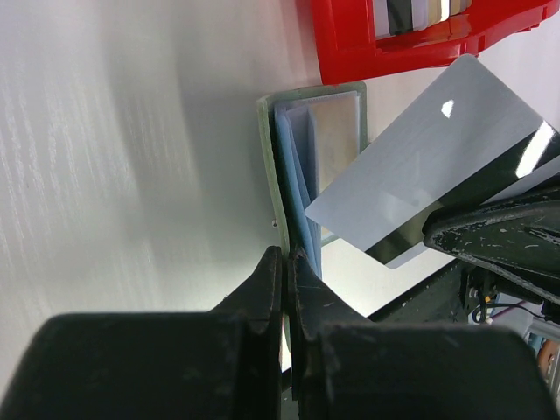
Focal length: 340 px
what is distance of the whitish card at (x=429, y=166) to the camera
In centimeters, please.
Roughly 12.5 centimeters.

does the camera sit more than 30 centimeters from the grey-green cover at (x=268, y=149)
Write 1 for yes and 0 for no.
0

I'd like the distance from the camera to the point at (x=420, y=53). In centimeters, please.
Roughly 16.1 centimeters.

